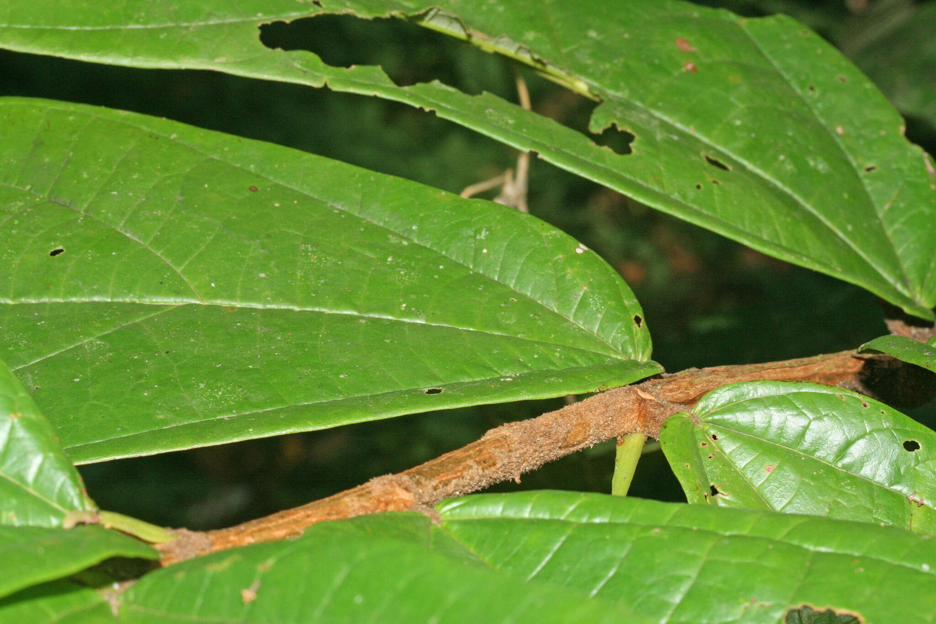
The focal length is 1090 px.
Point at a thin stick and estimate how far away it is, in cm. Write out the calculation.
Position in the image: (521, 446)
Edge pixels: (162, 558), (875, 356)
Span in the image = √((875 − 162)² + (558 − 356)²) = 741 px
Actual span ≈ 15.0 cm
Distance from the camera = focal length × actual span / span in the image = 1090 × 15.0 / 741 = 22.1 cm
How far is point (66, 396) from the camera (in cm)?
20.9
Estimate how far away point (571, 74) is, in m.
0.294
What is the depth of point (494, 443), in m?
0.218
